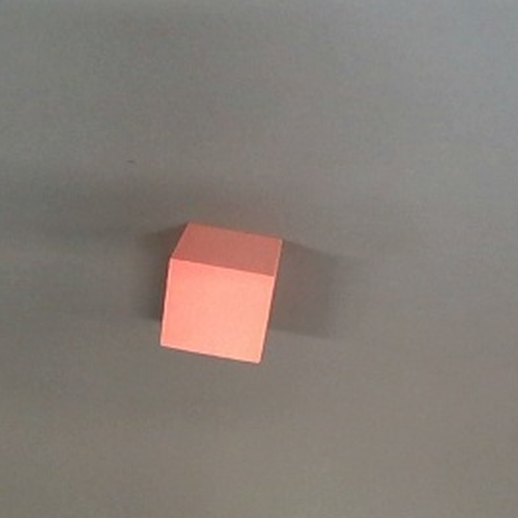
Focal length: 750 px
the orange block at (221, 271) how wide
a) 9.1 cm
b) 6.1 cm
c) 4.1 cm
b

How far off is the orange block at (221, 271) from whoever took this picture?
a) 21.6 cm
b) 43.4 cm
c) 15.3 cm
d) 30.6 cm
b

